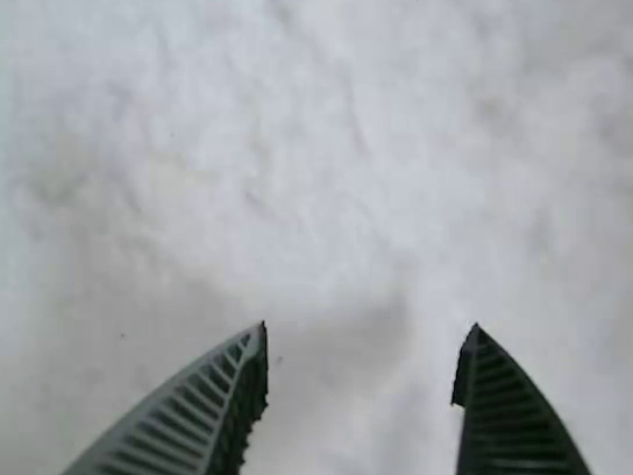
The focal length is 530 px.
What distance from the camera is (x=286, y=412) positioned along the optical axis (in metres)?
0.14

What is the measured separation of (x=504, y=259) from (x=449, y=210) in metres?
0.02

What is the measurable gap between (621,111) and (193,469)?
11.9 centimetres

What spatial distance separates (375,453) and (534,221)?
71 mm

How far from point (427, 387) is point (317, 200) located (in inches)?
2.17

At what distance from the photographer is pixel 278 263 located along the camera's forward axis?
141mm

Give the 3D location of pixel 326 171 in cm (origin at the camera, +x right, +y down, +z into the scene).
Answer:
(0.3, -1.7, 13.8)

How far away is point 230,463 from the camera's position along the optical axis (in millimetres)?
98

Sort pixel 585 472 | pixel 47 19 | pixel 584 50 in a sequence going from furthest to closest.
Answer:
pixel 47 19, pixel 584 50, pixel 585 472

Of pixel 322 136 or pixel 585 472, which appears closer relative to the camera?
pixel 585 472

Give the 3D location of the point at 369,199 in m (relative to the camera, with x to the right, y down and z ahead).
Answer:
(0.014, -0.010, 0.136)

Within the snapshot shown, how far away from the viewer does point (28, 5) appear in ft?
0.49

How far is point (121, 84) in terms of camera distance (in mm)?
147

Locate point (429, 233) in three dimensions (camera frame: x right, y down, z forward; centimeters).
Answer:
(2.8, -0.1, 13.4)

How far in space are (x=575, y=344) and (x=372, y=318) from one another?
0.156ft

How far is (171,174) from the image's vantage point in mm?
145

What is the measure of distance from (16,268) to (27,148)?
1.42 inches

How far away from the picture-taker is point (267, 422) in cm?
14.3

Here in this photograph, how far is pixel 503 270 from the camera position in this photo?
13.1 cm

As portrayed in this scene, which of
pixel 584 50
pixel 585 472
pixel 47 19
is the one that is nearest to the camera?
pixel 585 472

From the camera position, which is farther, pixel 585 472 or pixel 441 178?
pixel 441 178

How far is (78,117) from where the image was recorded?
150 mm
